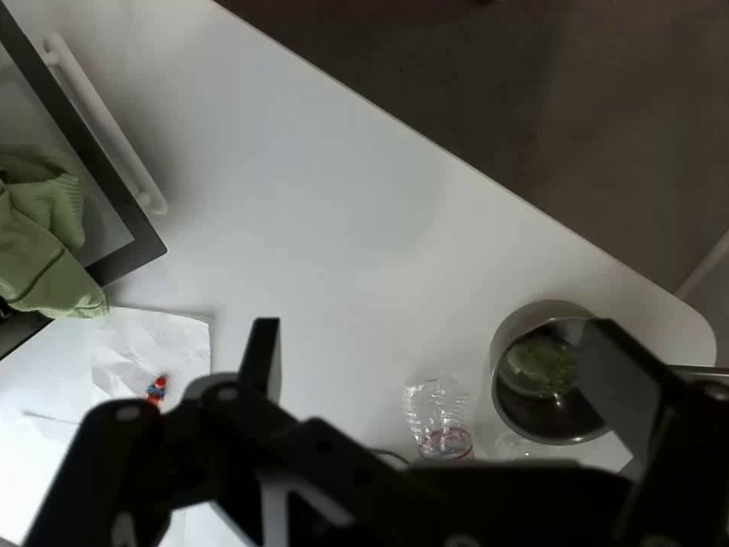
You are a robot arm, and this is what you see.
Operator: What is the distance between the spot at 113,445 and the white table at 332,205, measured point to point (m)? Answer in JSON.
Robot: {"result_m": 0.530}
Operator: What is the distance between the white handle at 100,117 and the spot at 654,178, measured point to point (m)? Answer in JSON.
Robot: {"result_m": 1.199}
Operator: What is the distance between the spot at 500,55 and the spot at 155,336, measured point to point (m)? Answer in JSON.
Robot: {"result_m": 0.971}
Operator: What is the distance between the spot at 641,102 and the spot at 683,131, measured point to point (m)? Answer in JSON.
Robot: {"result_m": 0.115}
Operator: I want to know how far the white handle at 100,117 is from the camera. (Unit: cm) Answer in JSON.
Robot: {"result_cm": 55.6}
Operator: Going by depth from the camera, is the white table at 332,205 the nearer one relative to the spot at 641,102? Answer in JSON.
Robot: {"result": true}
